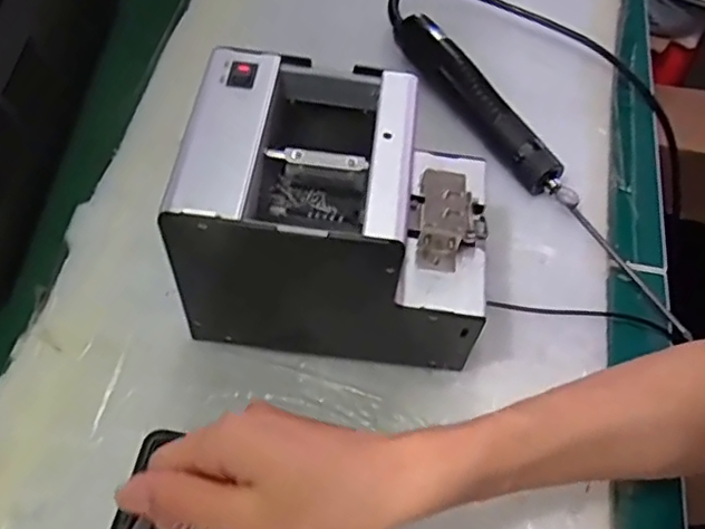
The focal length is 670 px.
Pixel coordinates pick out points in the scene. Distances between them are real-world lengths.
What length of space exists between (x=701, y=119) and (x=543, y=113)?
2.376 feet

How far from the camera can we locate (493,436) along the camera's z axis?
30.5cm

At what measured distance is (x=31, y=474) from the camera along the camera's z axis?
40.9 cm

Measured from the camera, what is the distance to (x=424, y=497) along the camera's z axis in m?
0.28

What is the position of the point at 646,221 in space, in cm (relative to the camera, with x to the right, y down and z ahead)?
(23.6, -3.5, 53.2)

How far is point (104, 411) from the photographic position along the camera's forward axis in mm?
430

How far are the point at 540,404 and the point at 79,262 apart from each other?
13.42 inches

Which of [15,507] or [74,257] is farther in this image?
[74,257]

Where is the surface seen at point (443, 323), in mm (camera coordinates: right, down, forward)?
(54, 35, 397)

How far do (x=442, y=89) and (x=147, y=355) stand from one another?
12.74 inches

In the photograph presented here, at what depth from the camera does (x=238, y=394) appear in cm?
43.6

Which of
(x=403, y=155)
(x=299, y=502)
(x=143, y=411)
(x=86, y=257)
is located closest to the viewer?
(x=299, y=502)

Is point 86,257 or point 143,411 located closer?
point 143,411

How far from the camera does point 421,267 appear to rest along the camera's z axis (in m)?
0.41

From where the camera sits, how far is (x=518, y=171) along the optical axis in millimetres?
527

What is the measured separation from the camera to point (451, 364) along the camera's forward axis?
0.45 metres

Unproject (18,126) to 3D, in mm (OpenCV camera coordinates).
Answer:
(-229, -95, 475)

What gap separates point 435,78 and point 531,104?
0.10 metres

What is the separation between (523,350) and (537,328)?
2.1cm

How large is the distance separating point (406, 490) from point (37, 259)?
1.111 feet

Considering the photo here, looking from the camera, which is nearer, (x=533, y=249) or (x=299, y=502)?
(x=299, y=502)

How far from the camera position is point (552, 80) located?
23.74 inches

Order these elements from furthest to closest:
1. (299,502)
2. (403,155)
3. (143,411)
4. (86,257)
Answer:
(86,257), (143,411), (403,155), (299,502)
